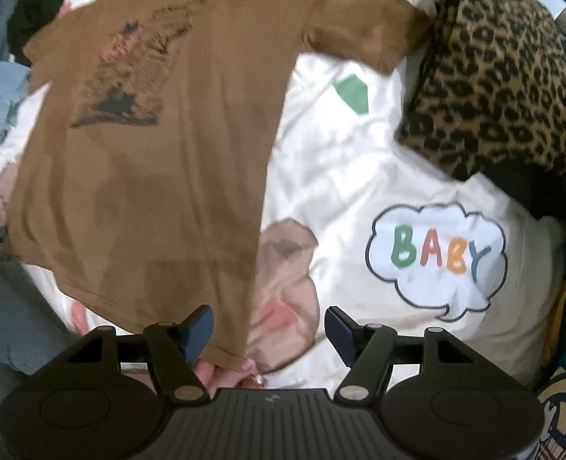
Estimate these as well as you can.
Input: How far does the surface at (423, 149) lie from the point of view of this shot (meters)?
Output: 0.264 meters, roughly.
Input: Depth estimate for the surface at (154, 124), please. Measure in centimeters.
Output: It's roughly 32.4 centimeters from the lens.
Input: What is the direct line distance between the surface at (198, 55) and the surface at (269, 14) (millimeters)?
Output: About 117 millimeters apart.
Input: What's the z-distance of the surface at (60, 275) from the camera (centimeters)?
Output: Depth: 32.0 centimeters.
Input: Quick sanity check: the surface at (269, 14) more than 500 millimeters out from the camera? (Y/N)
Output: N.
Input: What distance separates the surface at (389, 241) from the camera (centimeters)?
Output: Around 28.5 centimeters.
